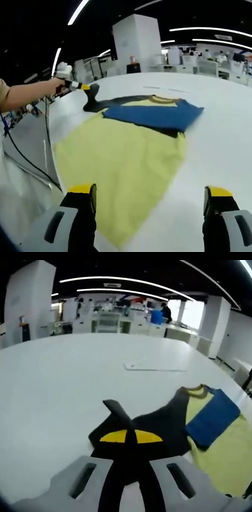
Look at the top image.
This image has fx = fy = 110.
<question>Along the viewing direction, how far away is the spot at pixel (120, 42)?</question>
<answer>The camera is 105.1 inches from the spot at pixel (120, 42).</answer>
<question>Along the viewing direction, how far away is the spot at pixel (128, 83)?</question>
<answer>The camera is 32.8 inches from the spot at pixel (128, 83).</answer>
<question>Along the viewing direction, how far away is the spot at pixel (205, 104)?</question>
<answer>The camera is 12.0 inches from the spot at pixel (205, 104).</answer>
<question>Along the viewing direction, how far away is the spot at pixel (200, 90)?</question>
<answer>The camera is 16.8 inches from the spot at pixel (200, 90).</answer>
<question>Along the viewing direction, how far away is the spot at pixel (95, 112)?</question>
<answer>The camera is 17.8 inches from the spot at pixel (95, 112).</answer>
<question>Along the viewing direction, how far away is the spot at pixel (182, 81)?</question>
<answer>The camera is 23.9 inches from the spot at pixel (182, 81).</answer>
